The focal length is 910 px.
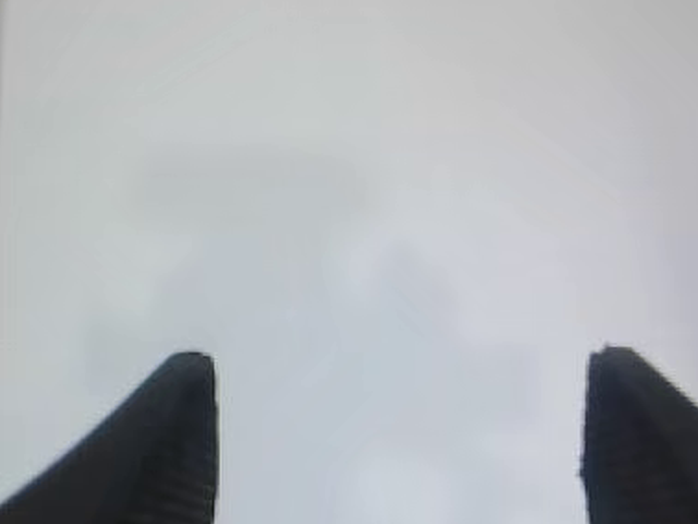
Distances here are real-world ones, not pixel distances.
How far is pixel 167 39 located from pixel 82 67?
0.052 metres

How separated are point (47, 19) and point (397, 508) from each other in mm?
306

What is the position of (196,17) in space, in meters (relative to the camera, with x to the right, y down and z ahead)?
(-0.071, -0.114, 0.418)

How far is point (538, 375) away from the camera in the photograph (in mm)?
312

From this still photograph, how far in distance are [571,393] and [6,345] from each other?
0.869ft

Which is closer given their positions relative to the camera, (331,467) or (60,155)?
(331,467)

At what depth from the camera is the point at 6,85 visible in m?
0.470

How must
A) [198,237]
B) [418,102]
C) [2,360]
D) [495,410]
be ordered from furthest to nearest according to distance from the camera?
1. [2,360]
2. [198,237]
3. [418,102]
4. [495,410]

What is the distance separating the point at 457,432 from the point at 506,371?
2.8cm

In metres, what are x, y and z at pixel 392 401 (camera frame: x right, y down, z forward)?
(0.016, 0.050, 0.336)

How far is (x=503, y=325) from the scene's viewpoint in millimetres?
321

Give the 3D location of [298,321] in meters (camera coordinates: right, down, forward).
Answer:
(-0.020, 0.023, 0.360)

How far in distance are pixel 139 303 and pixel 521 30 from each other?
198mm

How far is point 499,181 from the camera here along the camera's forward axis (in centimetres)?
33.1

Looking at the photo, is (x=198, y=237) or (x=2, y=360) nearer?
(x=198, y=237)

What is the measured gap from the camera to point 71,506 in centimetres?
8.5

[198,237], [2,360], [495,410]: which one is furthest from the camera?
[2,360]

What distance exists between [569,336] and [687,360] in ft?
0.126

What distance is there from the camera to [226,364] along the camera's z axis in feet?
1.220

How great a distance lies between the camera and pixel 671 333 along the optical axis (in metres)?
0.294

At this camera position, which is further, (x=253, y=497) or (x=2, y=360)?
(x=2, y=360)

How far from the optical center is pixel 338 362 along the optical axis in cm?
34.9

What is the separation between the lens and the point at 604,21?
1.060 ft
